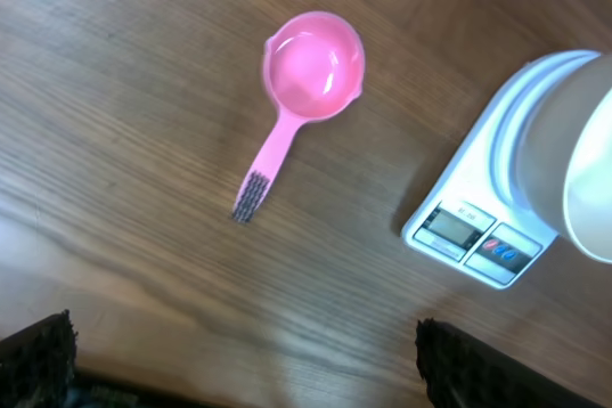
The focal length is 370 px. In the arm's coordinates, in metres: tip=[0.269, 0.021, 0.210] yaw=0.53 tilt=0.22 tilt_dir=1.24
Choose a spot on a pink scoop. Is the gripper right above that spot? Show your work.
Pink scoop: at (313, 70)
Where the gripper would land: (208, 163)
Error right in the picture ≈ 0.083 m
Error up in the picture ≈ 0.075 m
Picture right, in the arm's axes = (cos(yaw), sin(yaw)) = (cos(0.53), sin(0.53)) = (0.863, 0.506)
Picture up, in the arm's axes = (-sin(yaw), cos(yaw)) = (-0.506, 0.863)
Move = error right × picture right + error up × picture up = 0.083 × (0.863, 0.506) + 0.075 × (-0.506, 0.863) = (0.034, 0.107) m
Goal = tip + move = (0.269, 0.021) + (0.034, 0.107) = (0.303, 0.128) m
Length of the move = √(0.034² + 0.107²) = 0.112 m
Lined up (within 0.02 m)? 0.112 ≥ 0.02, so no
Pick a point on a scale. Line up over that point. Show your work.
Scale: at (475, 227)
Where the gripper would land: (208, 163)
Error right in the picture ≈ 0.252 m
Error up in the picture ≈ -0.063 m
Picture right, in the arm's axes = (cos(yaw), sin(yaw)) = (cos(0.53), sin(0.53)) = (0.863, 0.506)
Picture up, in the arm's axes = (-sin(yaw), cos(yaw)) = (-0.506, 0.863)
Move = error right × picture right + error up × picture up = 0.252 × (0.863, 0.506) + (-0.063) × (-0.506, 0.863) = (0.249, 0.073) m
Goal = tip + move = (0.269, 0.021) + (0.249, 0.073) = (0.518, 0.094) m
Length of the move = √(0.249² + 0.073²) = 0.259 m
Lined up before moving (within 0.02 m)? 0.259 ≥ 0.02, so no
